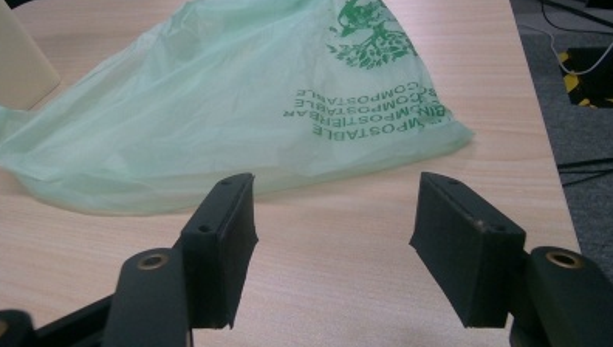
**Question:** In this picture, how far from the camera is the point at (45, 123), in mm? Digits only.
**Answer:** 269

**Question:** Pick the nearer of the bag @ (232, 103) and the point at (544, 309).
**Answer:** point at (544, 309)

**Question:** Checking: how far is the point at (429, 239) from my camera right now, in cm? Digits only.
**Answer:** 10

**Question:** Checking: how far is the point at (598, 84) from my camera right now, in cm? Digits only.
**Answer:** 113

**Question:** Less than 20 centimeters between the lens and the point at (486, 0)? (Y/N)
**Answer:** N

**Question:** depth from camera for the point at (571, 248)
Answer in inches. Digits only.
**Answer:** 6

